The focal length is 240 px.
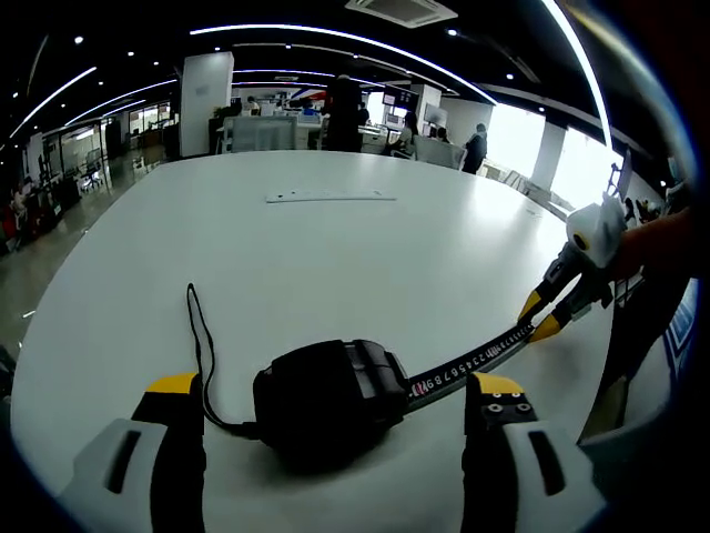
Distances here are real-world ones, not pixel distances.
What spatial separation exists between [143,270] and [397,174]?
31.26 inches

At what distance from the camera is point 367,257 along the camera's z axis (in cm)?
31.6

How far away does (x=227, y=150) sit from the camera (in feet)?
7.897

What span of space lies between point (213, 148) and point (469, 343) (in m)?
5.347

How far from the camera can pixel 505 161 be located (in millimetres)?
4210

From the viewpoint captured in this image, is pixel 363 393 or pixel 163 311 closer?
pixel 363 393

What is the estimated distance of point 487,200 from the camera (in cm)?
78.6

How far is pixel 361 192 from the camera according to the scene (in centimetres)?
53.1

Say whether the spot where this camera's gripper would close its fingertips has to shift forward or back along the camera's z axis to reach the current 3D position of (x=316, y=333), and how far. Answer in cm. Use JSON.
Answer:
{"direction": "forward", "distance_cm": 9.1}

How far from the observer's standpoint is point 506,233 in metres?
0.518

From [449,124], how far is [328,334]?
6.878 metres

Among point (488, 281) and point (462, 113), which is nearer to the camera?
point (488, 281)

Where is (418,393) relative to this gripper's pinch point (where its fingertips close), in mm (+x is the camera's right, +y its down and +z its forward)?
(54, 37, 45)

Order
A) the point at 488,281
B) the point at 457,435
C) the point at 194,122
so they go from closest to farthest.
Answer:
the point at 457,435 < the point at 488,281 < the point at 194,122

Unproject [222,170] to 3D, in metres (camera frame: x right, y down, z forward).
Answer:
(-0.373, -0.306, 0.591)

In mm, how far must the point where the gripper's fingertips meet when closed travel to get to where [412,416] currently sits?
81

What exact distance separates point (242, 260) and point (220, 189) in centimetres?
30.2

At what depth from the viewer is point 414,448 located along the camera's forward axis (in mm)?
131

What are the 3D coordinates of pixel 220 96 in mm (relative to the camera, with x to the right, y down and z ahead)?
(-2700, -3777, 3431)

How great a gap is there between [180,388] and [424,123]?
4944 mm

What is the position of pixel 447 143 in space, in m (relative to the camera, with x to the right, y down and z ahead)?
(0.768, -0.965, 1.459)

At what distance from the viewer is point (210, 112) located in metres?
3.507

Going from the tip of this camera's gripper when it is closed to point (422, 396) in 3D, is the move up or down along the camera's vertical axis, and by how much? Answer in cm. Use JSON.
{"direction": "down", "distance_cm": 4.0}

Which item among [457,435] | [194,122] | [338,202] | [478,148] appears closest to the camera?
[457,435]

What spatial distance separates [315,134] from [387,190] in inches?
111.12

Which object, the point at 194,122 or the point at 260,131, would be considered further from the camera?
the point at 194,122

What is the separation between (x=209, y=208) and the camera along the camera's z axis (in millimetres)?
378
